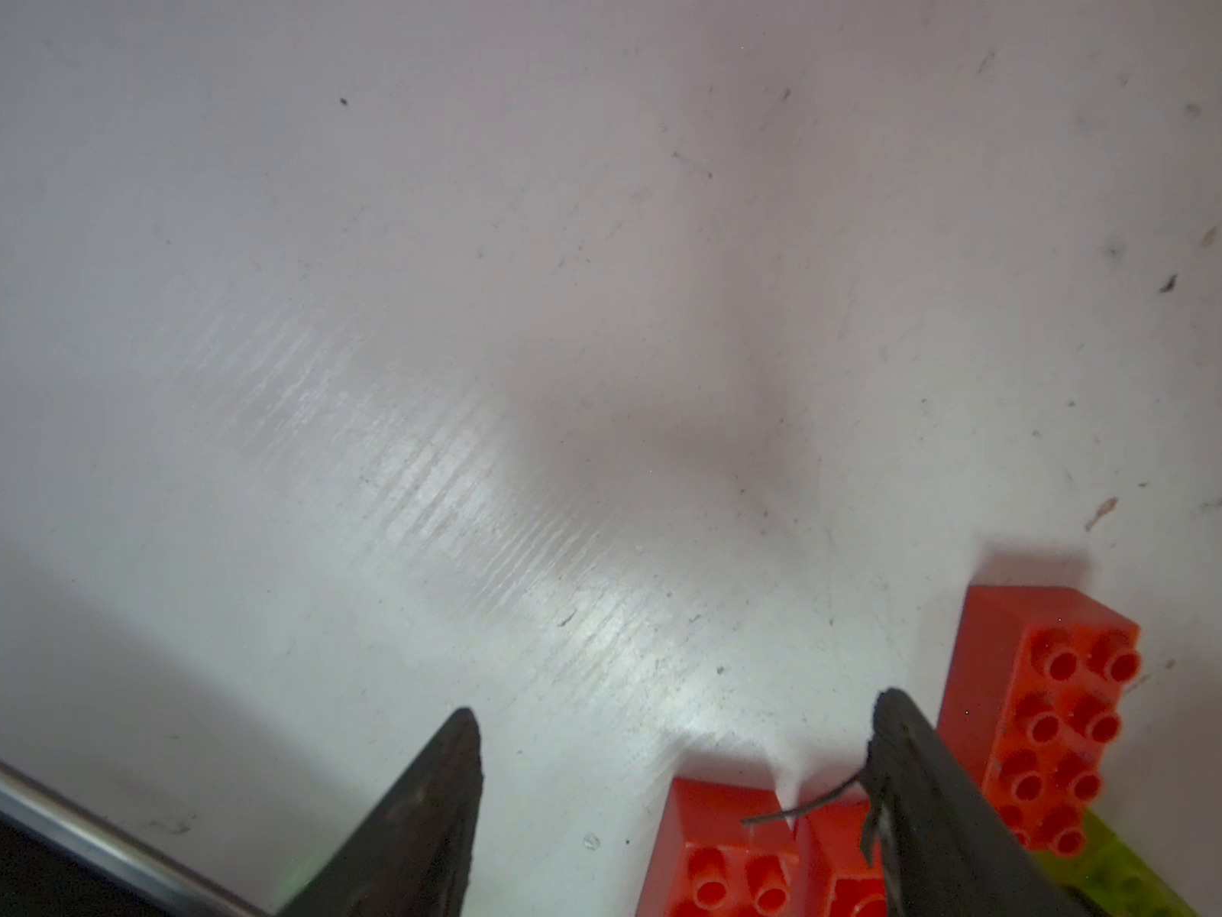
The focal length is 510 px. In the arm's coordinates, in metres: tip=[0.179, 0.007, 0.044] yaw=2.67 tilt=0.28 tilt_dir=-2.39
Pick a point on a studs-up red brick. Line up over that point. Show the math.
Studs-up red brick: pixel (1042, 666)
Spot straight below the gripper: (612, 626)
Gap right in the picture ≈ 0.102 m
Gap up in the picture ≈ -0.003 m
Picture right, in the arm's axes = (cos(yaw), sin(yaw)) = (cos(2.67), sin(2.67)) = (-0.891, 0.454)
Picture up, in the arm's axes = (-sin(yaw), cos(yaw)) = (-0.454, -0.891)
Move = gap right * picture right + gap up * picture up = 0.102 * (-0.891, 0.454) + (-0.003) * (-0.454, -0.891) = (-0.090, 0.049) m
Target = tip + move = (0.179, 0.007) + (-0.090, 0.049) = (0.089, 0.056) m
Length of the move = sqrt((-0.090)^2 + 0.049^2) = 0.102 m
Lined up before the move (within 0.02 m)? 0.102 >= 0.02, so no
